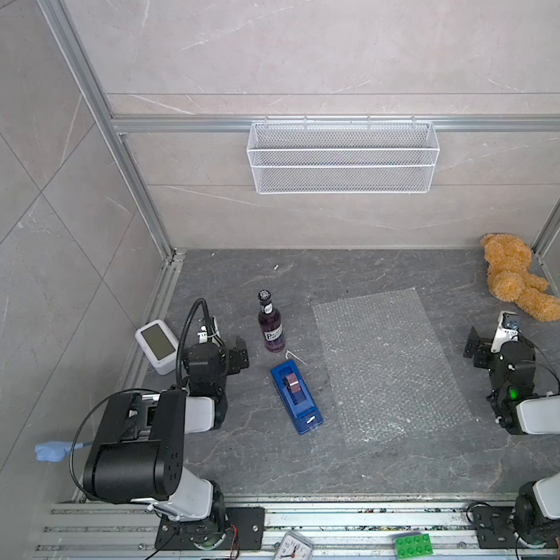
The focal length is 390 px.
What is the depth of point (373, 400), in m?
0.91
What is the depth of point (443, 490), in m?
0.80
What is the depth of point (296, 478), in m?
0.81
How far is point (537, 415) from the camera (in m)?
0.64
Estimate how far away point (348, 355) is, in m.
0.99
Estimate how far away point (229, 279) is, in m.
1.17
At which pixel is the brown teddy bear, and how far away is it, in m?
(512, 282), 0.949 m
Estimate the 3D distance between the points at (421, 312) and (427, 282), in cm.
11.8
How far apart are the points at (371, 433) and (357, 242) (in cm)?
60.8
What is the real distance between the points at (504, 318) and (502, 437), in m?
0.28
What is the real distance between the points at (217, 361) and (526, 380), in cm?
58.5
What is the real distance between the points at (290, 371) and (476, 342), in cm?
42.5
